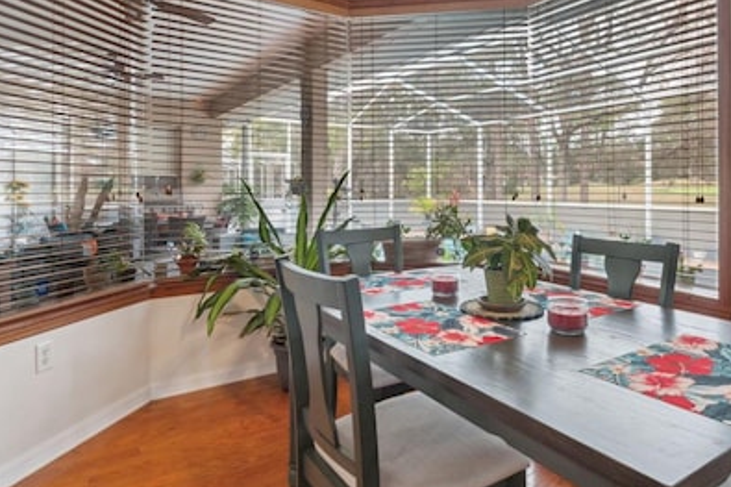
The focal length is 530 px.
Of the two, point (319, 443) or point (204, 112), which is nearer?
point (319, 443)

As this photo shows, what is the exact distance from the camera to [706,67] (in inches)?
84.4

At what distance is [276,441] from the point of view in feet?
8.19

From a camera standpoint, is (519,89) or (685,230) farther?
(519,89)

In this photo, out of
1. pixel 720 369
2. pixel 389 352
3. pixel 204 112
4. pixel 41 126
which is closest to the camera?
pixel 720 369

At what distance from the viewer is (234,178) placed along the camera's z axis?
309 centimetres

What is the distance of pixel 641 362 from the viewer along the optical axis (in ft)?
4.02

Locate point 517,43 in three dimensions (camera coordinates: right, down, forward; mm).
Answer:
(946, -1246, 3086)

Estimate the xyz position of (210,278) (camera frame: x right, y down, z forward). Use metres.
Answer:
(-0.82, 0.17, 3.00)

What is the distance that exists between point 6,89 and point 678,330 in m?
2.52

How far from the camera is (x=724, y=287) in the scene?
2.14 metres

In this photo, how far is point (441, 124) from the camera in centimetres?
326

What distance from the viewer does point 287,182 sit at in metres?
3.26

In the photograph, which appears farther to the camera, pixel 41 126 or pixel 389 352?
pixel 41 126

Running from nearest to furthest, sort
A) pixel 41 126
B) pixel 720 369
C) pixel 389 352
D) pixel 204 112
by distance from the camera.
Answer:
pixel 720 369 < pixel 389 352 < pixel 41 126 < pixel 204 112

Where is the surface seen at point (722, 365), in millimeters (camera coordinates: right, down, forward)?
(827, 281, 1172)

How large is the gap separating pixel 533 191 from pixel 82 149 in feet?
7.73

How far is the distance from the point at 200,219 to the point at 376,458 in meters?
2.10

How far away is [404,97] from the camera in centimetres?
328

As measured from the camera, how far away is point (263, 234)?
2.96 m

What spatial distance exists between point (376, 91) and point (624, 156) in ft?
5.13

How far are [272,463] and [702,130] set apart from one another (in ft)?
7.70

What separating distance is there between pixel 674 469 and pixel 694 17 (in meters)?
2.19
